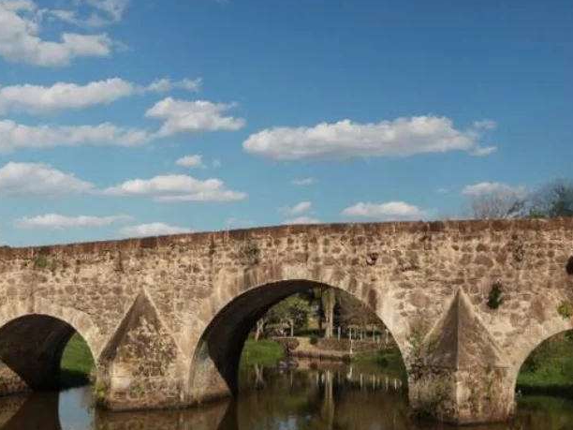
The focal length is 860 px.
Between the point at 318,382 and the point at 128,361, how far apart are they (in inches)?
384

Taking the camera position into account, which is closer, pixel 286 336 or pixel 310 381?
pixel 310 381

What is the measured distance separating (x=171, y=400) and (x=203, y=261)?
298 cm

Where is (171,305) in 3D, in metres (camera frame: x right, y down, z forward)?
(-2.40, 1.89, 17.80)

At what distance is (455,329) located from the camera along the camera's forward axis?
15.2 meters

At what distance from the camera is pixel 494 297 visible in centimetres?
1546

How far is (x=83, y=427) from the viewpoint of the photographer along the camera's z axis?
16644 mm

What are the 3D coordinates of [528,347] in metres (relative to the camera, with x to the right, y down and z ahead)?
(4.24, 2.32, 15.34)

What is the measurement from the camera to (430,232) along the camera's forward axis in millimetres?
16101

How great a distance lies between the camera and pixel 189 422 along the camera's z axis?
55.1ft

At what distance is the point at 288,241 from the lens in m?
16.8

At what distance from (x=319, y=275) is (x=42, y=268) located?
261 inches

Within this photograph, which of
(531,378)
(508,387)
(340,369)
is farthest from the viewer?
(340,369)

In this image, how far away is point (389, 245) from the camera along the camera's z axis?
16.3 m

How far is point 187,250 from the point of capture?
697 inches

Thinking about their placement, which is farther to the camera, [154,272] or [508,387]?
[154,272]

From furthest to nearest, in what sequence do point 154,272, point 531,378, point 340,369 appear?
point 340,369, point 531,378, point 154,272

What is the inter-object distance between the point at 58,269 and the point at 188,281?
3.33m

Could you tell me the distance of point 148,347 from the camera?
691 inches

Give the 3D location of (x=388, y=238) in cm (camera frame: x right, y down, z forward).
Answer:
(190, 44, 1629)

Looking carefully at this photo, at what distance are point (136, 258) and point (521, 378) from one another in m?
11.0

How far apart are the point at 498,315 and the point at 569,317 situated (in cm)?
118

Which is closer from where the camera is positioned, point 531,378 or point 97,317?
point 97,317
